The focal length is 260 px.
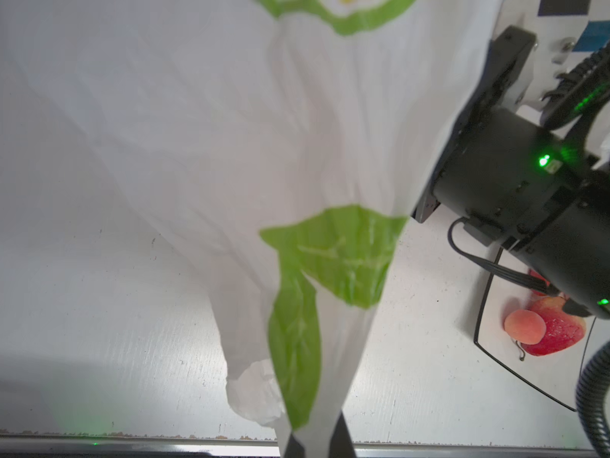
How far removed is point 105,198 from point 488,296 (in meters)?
0.43

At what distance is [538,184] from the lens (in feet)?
0.41

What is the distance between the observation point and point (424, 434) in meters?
0.29

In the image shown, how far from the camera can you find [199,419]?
21.6 centimetres

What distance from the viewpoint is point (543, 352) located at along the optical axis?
0.32 m

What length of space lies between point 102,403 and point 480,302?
415mm

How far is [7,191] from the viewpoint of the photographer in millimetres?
187

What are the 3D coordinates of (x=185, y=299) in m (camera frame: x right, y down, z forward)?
(-0.104, 0.058, 0.219)

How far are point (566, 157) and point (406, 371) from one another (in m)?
0.25

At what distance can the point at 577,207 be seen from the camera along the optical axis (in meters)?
0.12

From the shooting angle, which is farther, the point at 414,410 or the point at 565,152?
the point at 414,410

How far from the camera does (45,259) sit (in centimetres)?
19.0

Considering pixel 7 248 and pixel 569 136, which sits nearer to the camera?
pixel 569 136

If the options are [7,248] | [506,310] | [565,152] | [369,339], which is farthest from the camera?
[506,310]

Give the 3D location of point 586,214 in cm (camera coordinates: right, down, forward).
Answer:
(12.6, -0.6, 11.7)

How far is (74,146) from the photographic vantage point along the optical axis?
0.20 metres

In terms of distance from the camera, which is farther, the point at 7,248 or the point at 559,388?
the point at 559,388

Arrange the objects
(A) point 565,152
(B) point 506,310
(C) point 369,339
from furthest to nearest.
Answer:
(B) point 506,310
(C) point 369,339
(A) point 565,152

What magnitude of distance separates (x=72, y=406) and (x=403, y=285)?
1.047 ft

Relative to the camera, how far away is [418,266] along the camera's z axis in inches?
11.87

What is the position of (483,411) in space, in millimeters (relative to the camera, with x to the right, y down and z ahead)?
(229, 219, 319)

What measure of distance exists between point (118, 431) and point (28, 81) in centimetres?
26.2

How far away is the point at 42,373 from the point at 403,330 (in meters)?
0.33
